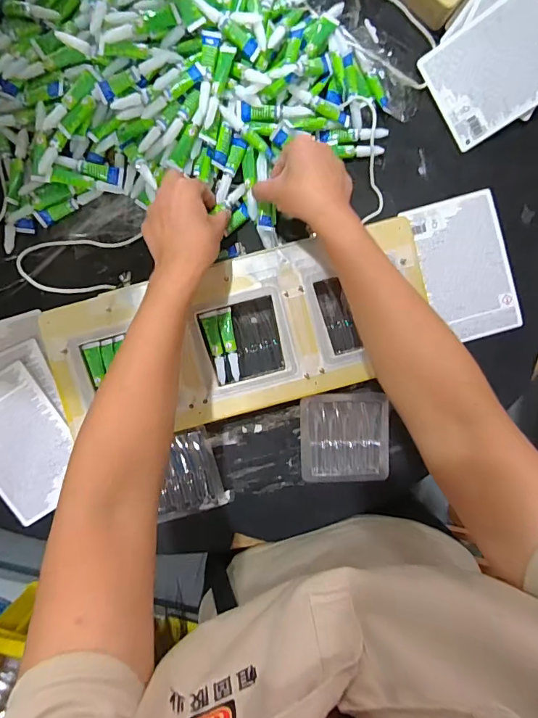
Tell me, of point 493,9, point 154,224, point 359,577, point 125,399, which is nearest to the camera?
point 359,577

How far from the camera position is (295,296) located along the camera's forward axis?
46.4cm

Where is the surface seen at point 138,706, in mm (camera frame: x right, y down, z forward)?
(-70, 185, 222)

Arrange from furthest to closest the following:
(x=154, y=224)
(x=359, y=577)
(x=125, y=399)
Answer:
(x=154, y=224) > (x=125, y=399) > (x=359, y=577)

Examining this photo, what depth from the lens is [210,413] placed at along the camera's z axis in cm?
47.1

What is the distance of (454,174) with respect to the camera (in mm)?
499

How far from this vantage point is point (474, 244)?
498 mm

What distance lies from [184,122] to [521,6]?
15.14 inches

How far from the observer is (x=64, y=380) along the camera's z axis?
46.3 cm

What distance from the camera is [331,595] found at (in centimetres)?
28.7

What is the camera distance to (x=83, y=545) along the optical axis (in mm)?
280

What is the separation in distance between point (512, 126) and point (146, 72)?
0.42 metres

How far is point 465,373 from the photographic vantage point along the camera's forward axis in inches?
12.89

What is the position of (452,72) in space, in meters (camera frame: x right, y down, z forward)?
(0.210, -0.327, 0.475)

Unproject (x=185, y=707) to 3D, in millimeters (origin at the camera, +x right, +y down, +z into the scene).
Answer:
(-48, 202, 241)

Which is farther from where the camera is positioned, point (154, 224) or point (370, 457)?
point (370, 457)

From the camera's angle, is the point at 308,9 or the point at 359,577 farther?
the point at 308,9

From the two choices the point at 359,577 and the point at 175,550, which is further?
the point at 175,550

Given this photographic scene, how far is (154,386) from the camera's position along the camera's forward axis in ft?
1.14

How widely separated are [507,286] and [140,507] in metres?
0.47

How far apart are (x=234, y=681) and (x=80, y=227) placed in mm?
469

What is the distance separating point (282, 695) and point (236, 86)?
0.53m

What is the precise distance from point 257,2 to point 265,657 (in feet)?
1.97
